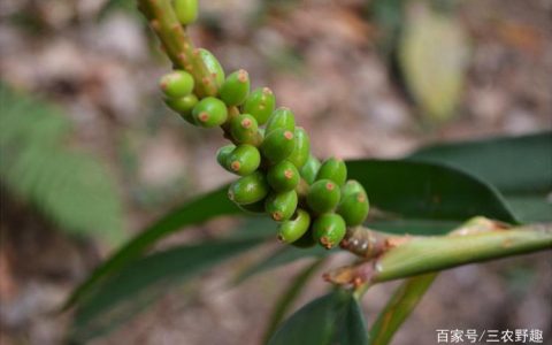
How long is the round green fruit located at [300, 148] in cm? Format: JSON
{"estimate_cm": 1.1}
Please tell me whether the round green fruit located at [300, 148] or the green leaf located at [148, 282] is farther from the camera. Format: JSON
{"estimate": "green leaf"}
